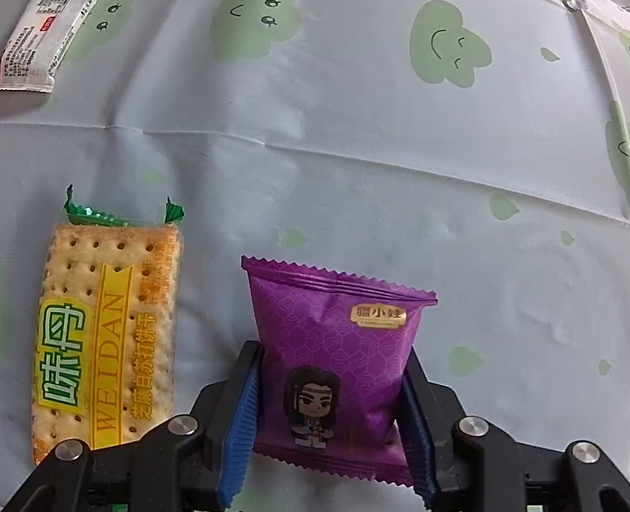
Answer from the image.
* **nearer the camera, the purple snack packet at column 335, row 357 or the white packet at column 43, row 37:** The purple snack packet.
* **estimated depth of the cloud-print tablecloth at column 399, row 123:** 15.1 centimetres.
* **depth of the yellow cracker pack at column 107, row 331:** 10.3 centimetres.
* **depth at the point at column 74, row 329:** 10.2 centimetres.
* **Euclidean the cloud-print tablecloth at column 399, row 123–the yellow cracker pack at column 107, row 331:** 13.3 centimetres.
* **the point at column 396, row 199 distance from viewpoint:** 14.1 centimetres.
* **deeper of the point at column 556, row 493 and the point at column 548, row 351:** The point at column 548, row 351.
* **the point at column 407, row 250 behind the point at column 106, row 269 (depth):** 2.8 centimetres.
